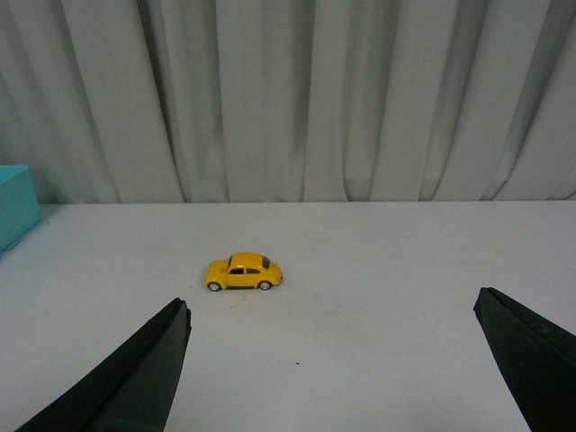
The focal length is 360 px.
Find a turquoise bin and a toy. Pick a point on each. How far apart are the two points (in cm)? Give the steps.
Turquoise bin: pixel (21, 213), depth ≈ 58.7 cm
Toy: pixel (247, 269), depth ≈ 45.0 cm
Offset in the image plane ≈ 39.7 cm
Depth offset = 58.7 - 45.0 = 13.7 cm
Total distance = sqrt(offset in the image plane^2 + depth offset^2) = sqrt(39.7^2 + 13.7^2) = 42.0 cm
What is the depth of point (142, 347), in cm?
7.7
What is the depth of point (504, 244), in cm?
58.5
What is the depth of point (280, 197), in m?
0.666
